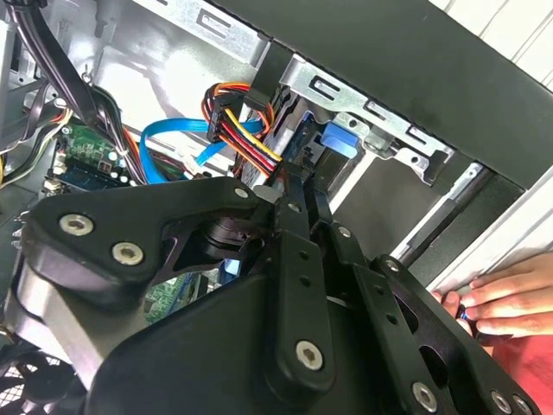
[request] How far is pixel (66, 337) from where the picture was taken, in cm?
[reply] 6.9 centimeters
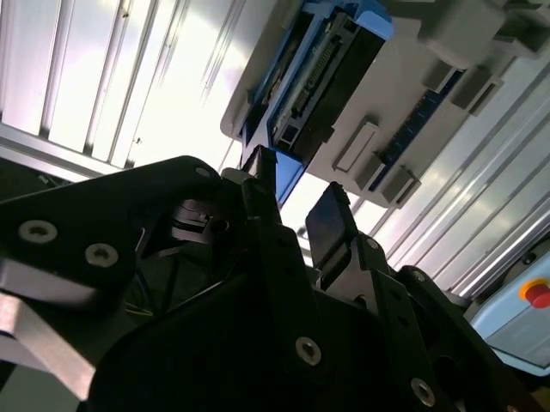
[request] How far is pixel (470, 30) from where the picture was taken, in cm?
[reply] 15.8 centimeters
